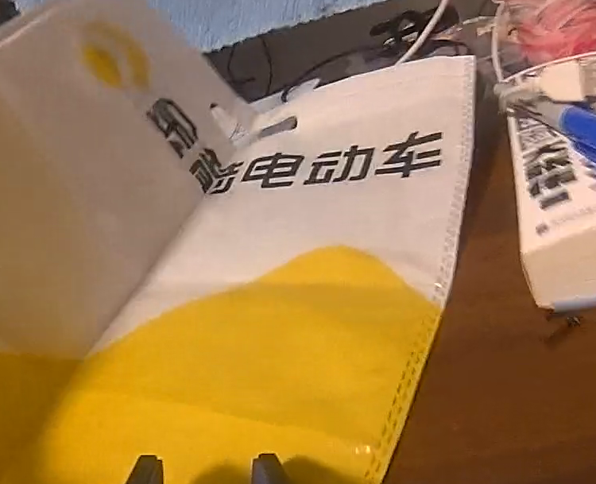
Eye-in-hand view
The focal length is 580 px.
Input: Length of the straight line joining the point at (39, 255) and the point at (45, 323) in inches? Leave out the unit.
Output: 1.1
Input: How far is the point at (263, 134) located from the point at (59, 275) in inches? Leave out the unit.
Output: 6.7
Input: Is the point at (372, 266) nearer to the point the photo was taken from than the point at (263, 134)?
Output: Yes
Input: Of the point at (45, 323) and the point at (6, 15), which lies nearer to the camera?
Output: point at (45, 323)
Input: Depth estimate for the point at (59, 275), please. (Unit: inches) Leave out the unit.
Output: 9.3
Input: How far does the camera sit from the point at (39, 255) in inches? Leave out the unit.
Output: 9.1
Input: please estimate depth for the point at (569, 362)
(Unit: inches) Leave out the unit.
Output: 6.3
Input: Using depth, how far is the point at (569, 362) from the point at (372, 266) in inches? Leave out the unit.
Output: 3.8
